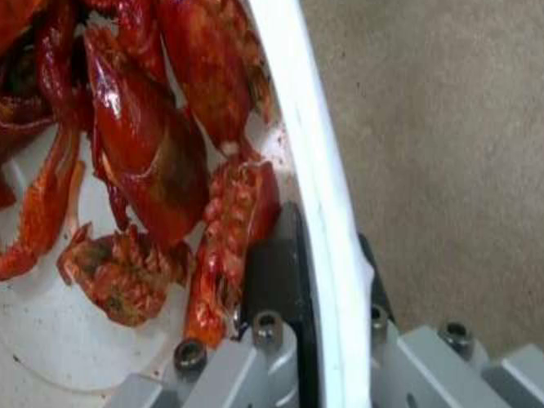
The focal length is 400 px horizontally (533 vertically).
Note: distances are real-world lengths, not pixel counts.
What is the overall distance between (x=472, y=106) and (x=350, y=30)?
0.223m

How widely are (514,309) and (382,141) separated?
12.34 inches

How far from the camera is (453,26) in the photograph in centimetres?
64.1

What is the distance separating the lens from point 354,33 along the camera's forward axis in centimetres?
68.4

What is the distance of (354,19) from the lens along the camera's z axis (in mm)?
679

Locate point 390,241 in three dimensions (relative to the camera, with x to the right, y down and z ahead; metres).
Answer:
(0.216, 0.052, 0.736)

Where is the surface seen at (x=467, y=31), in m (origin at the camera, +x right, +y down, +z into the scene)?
(0.313, -0.208, 0.637)

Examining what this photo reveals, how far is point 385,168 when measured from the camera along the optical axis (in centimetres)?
71.4

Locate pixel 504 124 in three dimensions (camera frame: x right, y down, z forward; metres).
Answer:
(0.376, -0.097, 0.647)

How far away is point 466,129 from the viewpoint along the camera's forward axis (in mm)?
664

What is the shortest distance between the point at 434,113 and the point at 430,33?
9.8cm

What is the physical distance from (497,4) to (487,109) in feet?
0.401

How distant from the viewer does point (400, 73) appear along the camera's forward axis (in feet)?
2.214

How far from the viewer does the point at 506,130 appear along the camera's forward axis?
2.126 ft

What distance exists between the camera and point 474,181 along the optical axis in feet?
2.213

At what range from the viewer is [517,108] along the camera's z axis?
0.638 meters

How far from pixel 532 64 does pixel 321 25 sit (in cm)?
33.7

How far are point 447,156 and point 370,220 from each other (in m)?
0.156
